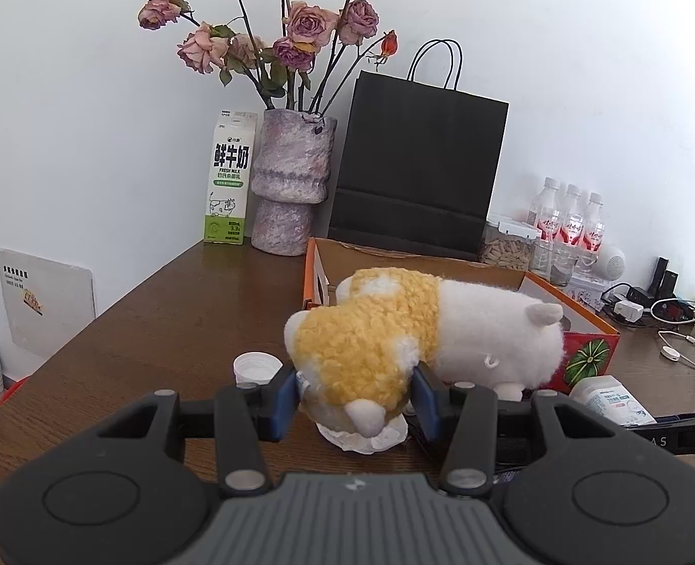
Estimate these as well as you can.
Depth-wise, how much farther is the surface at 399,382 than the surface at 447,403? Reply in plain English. Along the depth axis, the surface at 399,382 lies beyond the surface at 447,403 by 2.6 cm.
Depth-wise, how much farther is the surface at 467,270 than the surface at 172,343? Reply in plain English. Along the depth axis, the surface at 467,270 lies beyond the surface at 172,343 by 18.8 cm.
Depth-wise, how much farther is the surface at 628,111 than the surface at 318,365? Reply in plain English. Along the depth axis, the surface at 628,111 lies beyond the surface at 318,365 by 48.4 cm.
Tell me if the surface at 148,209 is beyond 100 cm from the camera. No
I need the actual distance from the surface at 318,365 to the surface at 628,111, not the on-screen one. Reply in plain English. The straight-line distance between the surface at 318,365 and the surface at 628,111 is 90.5 cm.
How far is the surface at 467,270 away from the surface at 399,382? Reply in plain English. The distance of the surface at 467,270 from the surface at 399,382 is about 42.7 cm.
